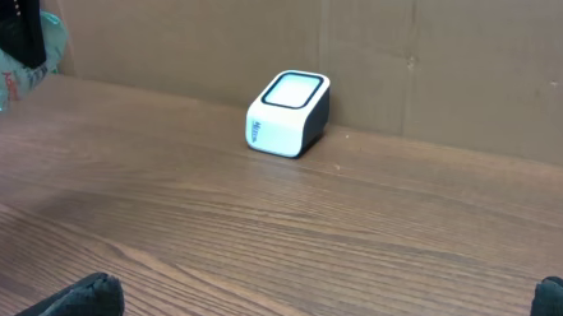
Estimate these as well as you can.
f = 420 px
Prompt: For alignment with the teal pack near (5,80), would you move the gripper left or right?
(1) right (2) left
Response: (2) left

